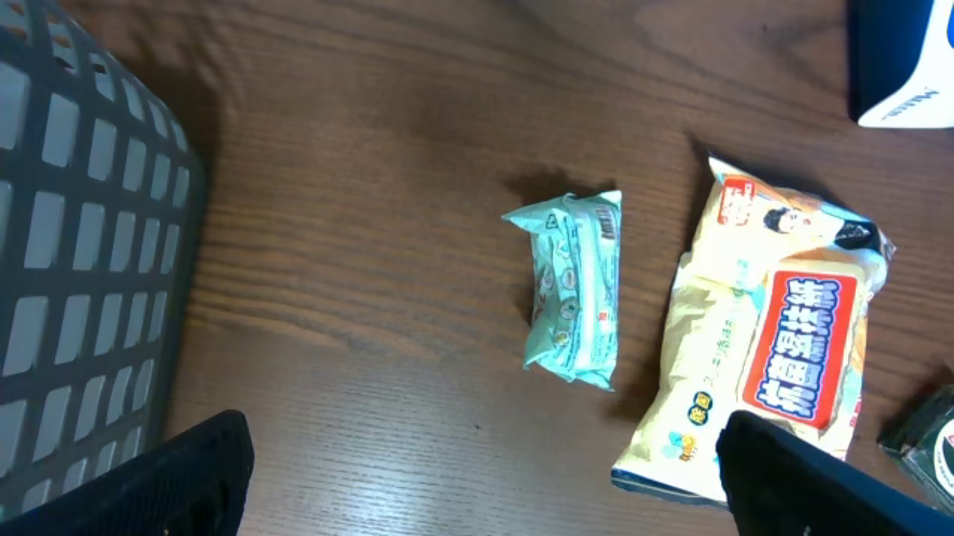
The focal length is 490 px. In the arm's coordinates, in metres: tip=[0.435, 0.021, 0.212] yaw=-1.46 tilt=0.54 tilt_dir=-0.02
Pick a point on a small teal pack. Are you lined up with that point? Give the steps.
Small teal pack: at (571, 224)
Going straight down, the gripper lands at: (452, 348)
Gap right in the picture ≈ 0.067 m
Gap up in the picture ≈ 0.075 m
Picture right, in the arm's axes = (cos(yaw), sin(yaw)) = (cos(-1.46), sin(-1.46)) = (0.111, -0.994)
Picture up, in the arm's axes = (-sin(yaw), cos(yaw)) = (0.994, 0.111)
Move = gap right × picture right + gap up × picture up = 0.067 × (0.111, -0.994) + 0.075 × (0.994, 0.111) = (0.082, -0.058) m
Target = tip + move = (0.435, 0.021) + (0.082, -0.058) = (0.517, -0.037) m
Distance to move = √(0.082² + (-0.058)²) = 0.100 m
Lined up (within 0.02 m)? 0.100 ≥ 0.02, so no
